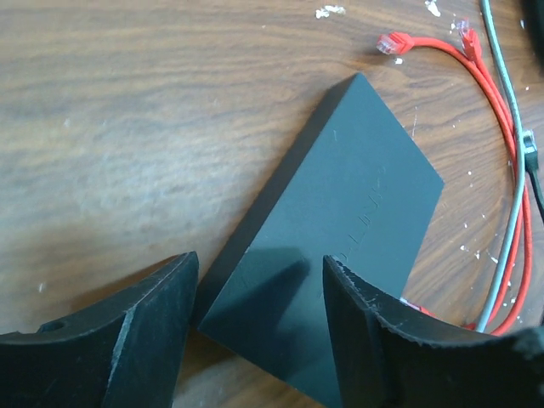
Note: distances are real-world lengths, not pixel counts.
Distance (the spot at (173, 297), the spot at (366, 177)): 12 centimetres
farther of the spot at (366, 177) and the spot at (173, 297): the spot at (366, 177)
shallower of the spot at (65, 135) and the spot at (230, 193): the spot at (65, 135)
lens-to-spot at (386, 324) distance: 7 centimetres
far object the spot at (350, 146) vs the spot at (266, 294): the spot at (350, 146)
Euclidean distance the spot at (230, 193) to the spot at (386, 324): 11 centimetres
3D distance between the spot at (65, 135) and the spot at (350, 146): 13 centimetres
